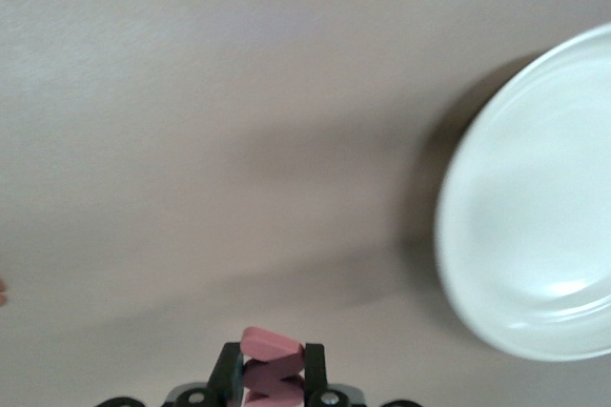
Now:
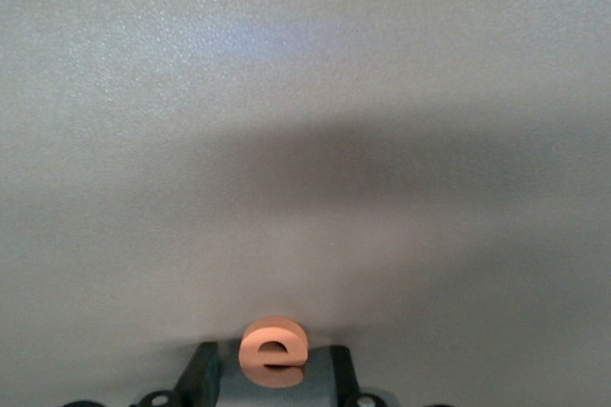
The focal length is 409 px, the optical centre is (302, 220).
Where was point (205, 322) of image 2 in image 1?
out of view
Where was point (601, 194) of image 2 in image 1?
[154, 169]
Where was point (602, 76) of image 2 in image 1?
[127, 98]
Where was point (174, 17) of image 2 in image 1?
out of view
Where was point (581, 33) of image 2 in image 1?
[104, 74]
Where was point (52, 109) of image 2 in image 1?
out of view
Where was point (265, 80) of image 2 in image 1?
out of view
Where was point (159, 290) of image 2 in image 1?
out of view
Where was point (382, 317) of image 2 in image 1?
[44, 261]
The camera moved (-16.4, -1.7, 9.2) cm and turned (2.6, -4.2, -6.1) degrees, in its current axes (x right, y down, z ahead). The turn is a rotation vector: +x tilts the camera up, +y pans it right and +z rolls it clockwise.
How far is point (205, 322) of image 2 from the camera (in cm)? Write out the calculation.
In image 1: out of view, so can't triangulate
Depth by eye ≈ 15.3 cm
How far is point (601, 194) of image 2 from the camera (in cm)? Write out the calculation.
In image 1: (154, 169)
Lens distortion: small
With the camera's turn undone = (154, 169) rotated by (-2.6, 4.2, 6.1) degrees = (193, 175)
Shift in x = 193 - 601 = -408 px
Pixels from centre = 193 - 302 = -109 px
Depth = (focal length * move right - pixels from centre * move ahead) / shift = (409 * (-16.4) - (-109) * 9.2) / (-408) = (-6707.6 - (-1002.8)) / (-408) = -5704.8 / (-408) = 14.0 cm
